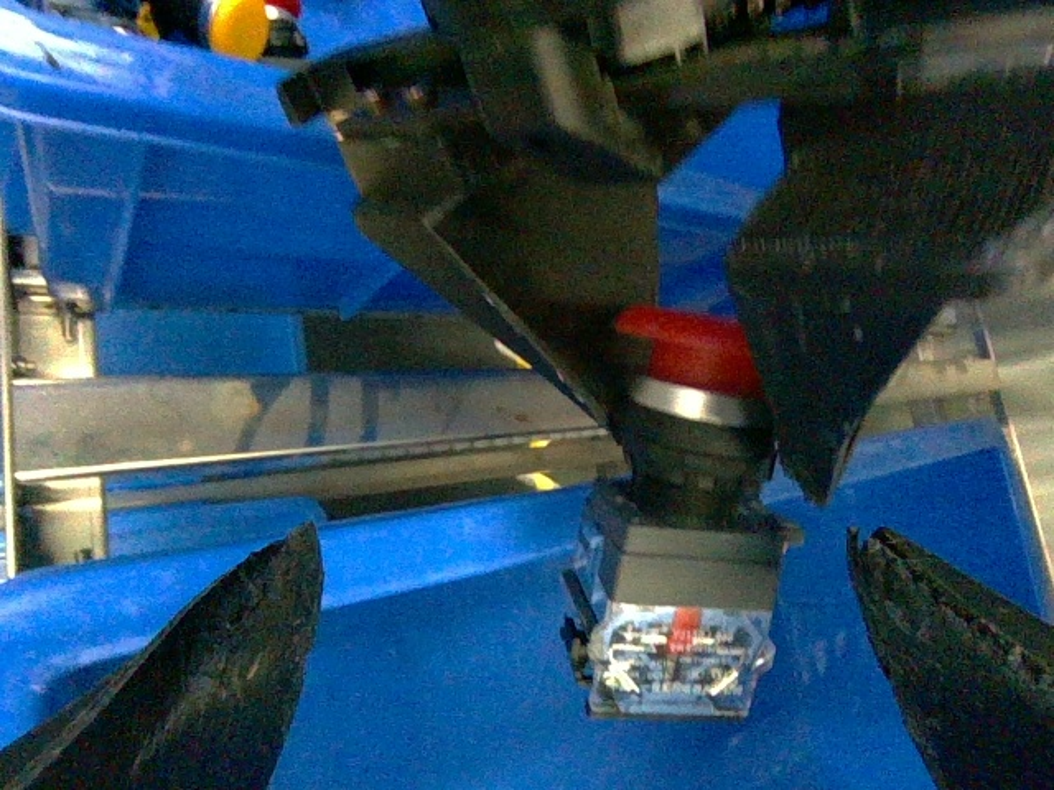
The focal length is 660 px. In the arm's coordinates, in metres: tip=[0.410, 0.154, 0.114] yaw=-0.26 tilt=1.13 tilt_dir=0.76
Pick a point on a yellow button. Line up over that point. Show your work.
Yellow button: at (239, 28)
Spot straight below the gripper: (337, 573)
Error right in the image ~ -0.009 m
Error up in the image ~ 0.240 m
Image right, in the arm's axes = (cos(yaw), sin(yaw)) = (cos(-0.26), sin(-0.26)) = (0.966, -0.257)
Image up, in the arm's axes = (-sin(yaw), cos(yaw)) = (0.257, 0.966)
Move = error right * image right + error up * image up = -0.009 * (0.966, -0.257) + 0.240 * (0.257, 0.966) = (0.053, 0.234) m
Goal = tip + move = (0.410, 0.154) + (0.053, 0.234) = (0.463, 0.388) m
Distance to move = sqrt(0.053**2 + 0.234**2) = 0.240 m
Lined up to begin with (within 0.02 m)? 0.240 >= 0.02, so no
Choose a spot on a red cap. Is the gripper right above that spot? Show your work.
Red cap: at (700, 353)
Spot straight below the gripper: (337, 573)
Error right in the image ~ 0.016 m
Error up in the image ~ 0.034 m
Image right, in the arm's axes = (cos(yaw), sin(yaw)) = (cos(-0.26), sin(-0.26)) = (0.966, -0.257)
Image up, in the arm's axes = (-sin(yaw), cos(yaw)) = (0.257, 0.966)
Move = error right * image right + error up * image up = 0.016 * (0.966, -0.257) + 0.034 * (0.257, 0.966) = (0.024, 0.029) m
Goal = tip + move = (0.410, 0.154) + (0.024, 0.029) = (0.434, 0.183) m
Distance to move = sqrt(0.024**2 + 0.029**2) = 0.038 m
Lined up (within 0.02 m)? 0.038 >= 0.02, so no
